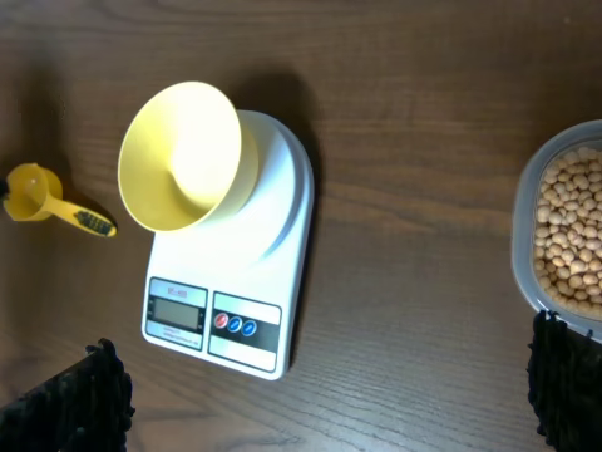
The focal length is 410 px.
Input: How far away does pixel 104,207 sit from the point where this was shot? Use metres. Roughly is fine.
Output: 0.46 m.
Input: Not the pixel distance, the real one: how far is pixel 337,312 from pixel 332,428? Use metres. Roughly is fine.
Output: 0.09 m.
Input: What's the range from the camera to pixel 422,132? Use metres. Roughly is fine.
Output: 0.32 m.
Input: Find the distance between pixel 504,416 and the camera. Use metres. Roughly is fine.
Output: 0.27 m.
